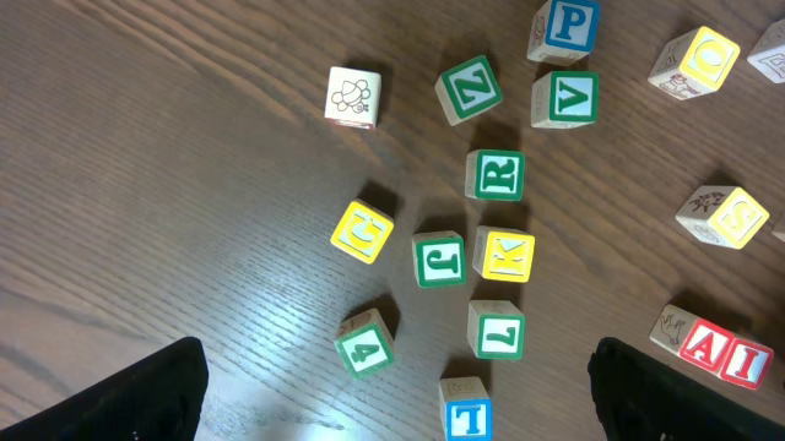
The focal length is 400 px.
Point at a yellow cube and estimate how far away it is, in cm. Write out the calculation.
Location: (363, 228)
Edges: (349, 254), (374, 209)
Span in the image = √((374 − 349)² + (254 − 209)²) = 51 px
Real span ≈ 3.2 cm
Depth = focal length × real span / span in the image = 400 × 3.2 / 51 = 25.1 cm
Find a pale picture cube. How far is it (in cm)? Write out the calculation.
Location: (356, 85)
Edges: (349, 125), (357, 70)
Span in the image = √((357 − 349)² + (125 − 70)²) = 56 px
Real span ≈ 3.2 cm
Depth = focal length × real span / span in the image = 400 × 3.2 / 56 = 22.9 cm
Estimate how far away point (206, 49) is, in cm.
26.0
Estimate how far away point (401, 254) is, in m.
0.28
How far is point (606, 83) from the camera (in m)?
0.27
